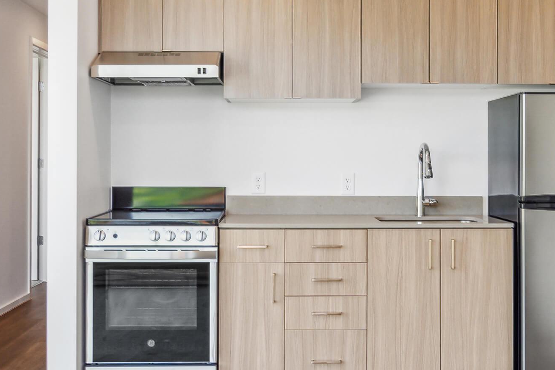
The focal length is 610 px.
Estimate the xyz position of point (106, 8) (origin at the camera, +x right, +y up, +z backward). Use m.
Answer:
(-0.86, 0.89, -3.08)

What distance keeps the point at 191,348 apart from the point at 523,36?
2278 millimetres

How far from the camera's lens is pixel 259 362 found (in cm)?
291

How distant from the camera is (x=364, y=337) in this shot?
9.55ft

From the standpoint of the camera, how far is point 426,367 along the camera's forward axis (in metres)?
2.91

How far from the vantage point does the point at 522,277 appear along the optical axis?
9.37 ft

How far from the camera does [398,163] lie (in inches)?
136

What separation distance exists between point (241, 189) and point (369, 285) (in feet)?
3.17

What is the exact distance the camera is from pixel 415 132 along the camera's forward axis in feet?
11.3

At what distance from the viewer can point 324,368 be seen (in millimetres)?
2909

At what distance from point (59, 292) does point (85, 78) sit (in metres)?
1.00

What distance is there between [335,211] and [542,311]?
3.89ft

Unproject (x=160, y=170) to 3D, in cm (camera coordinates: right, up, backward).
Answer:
(-66, 8, -346)

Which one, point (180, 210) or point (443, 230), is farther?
point (180, 210)

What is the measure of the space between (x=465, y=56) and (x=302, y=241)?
1.28m

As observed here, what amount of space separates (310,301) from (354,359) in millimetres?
348

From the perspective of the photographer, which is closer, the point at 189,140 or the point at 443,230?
the point at 443,230

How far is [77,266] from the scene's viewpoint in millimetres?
2814

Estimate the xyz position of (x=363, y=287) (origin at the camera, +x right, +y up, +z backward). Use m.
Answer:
(0.41, -0.49, -2.91)

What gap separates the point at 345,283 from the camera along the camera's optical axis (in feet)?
9.55
